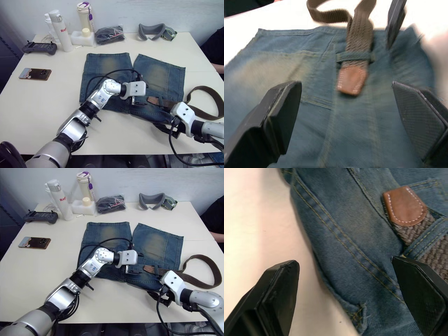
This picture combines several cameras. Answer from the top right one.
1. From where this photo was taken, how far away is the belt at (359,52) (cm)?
18.4 cm
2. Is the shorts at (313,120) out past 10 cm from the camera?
yes
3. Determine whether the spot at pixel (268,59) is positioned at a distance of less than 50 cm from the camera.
yes
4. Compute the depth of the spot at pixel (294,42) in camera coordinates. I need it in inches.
11.3 in
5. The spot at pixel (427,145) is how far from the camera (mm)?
64 mm
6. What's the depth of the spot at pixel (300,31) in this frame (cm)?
31.0 cm
